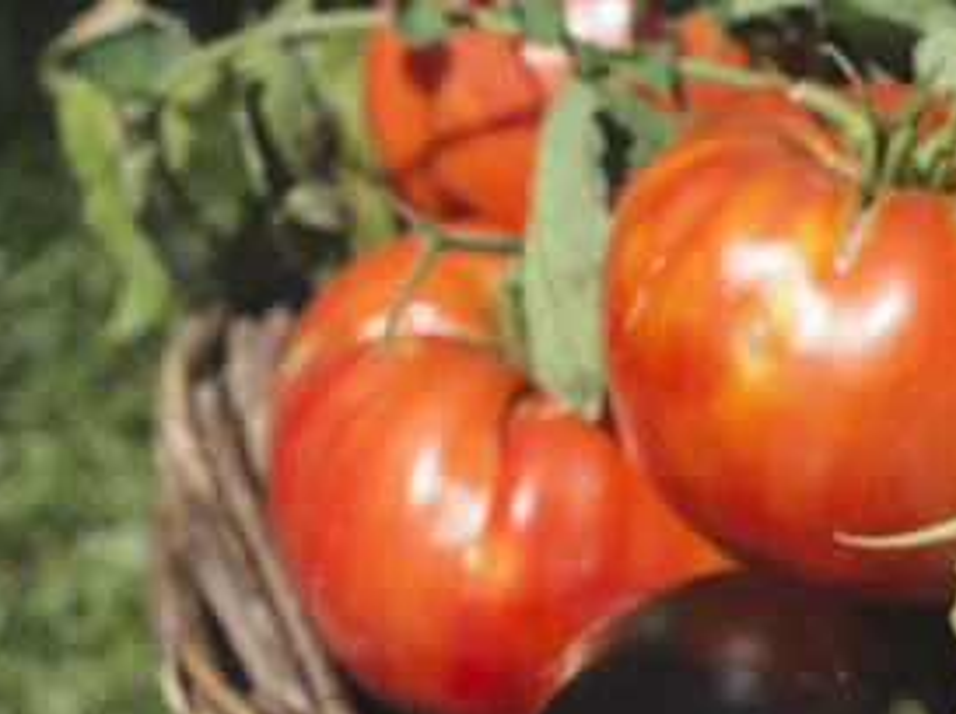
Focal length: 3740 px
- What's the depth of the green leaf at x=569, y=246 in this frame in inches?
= 25.9
